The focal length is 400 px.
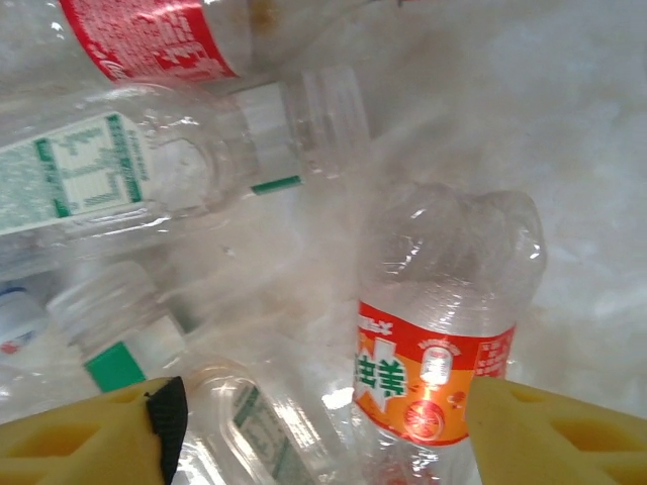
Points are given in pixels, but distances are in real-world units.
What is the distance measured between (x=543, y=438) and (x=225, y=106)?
5.58 inches

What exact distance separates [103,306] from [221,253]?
0.183ft

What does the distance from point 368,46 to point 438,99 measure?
0.038 meters

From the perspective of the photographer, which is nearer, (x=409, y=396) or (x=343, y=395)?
(x=409, y=396)

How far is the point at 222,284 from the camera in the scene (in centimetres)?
19.5

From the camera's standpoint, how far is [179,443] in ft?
0.298

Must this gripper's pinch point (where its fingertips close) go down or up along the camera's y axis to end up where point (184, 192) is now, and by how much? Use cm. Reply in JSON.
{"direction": "up", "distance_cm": 5.4}

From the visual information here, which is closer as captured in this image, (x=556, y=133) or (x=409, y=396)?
(x=409, y=396)

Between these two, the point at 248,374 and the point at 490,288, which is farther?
the point at 248,374

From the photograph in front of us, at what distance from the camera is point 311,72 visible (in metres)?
0.176

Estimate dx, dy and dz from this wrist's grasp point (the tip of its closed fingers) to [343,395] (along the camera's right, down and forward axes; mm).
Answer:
(9, 38, 101)

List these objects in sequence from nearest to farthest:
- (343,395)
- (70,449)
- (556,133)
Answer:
(70,449)
(556,133)
(343,395)

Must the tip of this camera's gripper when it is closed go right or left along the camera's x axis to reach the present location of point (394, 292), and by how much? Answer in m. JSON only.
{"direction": "right", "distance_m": 0.024}

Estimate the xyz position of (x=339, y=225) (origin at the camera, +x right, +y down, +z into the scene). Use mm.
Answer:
(7, -10, 184)

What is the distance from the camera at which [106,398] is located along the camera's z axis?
0.079 metres

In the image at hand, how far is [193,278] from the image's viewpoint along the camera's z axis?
196 mm

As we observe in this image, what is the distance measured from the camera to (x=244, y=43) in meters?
0.155

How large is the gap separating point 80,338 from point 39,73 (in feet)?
0.431

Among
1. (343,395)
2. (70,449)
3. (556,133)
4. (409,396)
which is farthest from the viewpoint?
(343,395)

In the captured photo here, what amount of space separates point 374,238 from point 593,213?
9.5 centimetres

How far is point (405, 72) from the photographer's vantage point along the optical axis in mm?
171

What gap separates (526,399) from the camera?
78 mm

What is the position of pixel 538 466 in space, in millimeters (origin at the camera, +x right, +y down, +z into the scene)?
(35, 36, 64)

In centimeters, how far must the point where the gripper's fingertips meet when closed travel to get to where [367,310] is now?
5.5

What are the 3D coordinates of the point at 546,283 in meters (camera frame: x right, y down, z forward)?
(0.099, 0.016, 0.176)

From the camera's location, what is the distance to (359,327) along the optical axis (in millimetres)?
151

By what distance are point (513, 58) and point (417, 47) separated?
4.0cm
